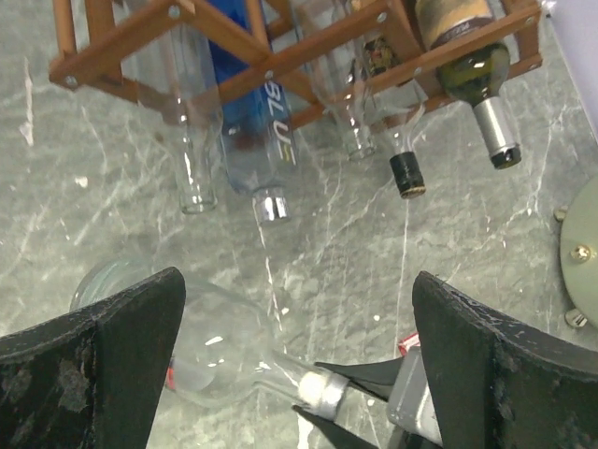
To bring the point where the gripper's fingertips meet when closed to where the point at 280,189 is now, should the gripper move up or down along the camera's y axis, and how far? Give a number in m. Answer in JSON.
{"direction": "up", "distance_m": 0.053}

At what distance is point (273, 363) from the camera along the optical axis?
1.021ft

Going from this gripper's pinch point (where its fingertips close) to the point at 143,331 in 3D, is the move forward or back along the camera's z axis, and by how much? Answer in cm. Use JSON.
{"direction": "back", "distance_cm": 3.6}

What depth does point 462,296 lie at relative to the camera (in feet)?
0.37

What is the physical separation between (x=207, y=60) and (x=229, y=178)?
111 millimetres

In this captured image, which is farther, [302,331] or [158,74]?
[302,331]

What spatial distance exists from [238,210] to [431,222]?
25.6 centimetres

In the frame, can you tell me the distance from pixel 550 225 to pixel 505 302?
0.503 feet

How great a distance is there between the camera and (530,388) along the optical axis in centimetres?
6.7

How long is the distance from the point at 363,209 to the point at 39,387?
0.47 meters

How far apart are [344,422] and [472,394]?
39.0cm

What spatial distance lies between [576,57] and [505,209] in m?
0.40

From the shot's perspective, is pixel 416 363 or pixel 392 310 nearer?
pixel 416 363

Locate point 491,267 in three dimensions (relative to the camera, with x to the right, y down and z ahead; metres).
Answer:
(0.265, 0.058, 0.541)

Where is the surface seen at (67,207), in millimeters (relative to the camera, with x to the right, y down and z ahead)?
(-241, -18, 428)

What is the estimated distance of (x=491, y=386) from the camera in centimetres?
8.2

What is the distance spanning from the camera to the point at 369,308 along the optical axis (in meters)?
0.48

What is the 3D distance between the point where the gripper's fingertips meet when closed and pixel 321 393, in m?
0.18

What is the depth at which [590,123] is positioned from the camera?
67.8 cm

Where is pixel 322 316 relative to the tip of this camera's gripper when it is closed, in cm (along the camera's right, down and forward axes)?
(2.8, 8.8, 31.5)

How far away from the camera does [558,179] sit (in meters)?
0.62

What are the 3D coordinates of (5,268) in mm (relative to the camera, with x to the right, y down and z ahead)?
(-286, 43, 399)

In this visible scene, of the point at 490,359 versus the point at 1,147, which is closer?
the point at 490,359

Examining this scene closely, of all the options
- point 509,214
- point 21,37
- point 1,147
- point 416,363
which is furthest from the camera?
point 509,214

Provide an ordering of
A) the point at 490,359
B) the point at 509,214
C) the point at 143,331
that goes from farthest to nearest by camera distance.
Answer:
the point at 509,214 → the point at 143,331 → the point at 490,359

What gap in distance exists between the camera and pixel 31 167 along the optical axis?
16.92 inches

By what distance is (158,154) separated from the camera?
46.8 centimetres
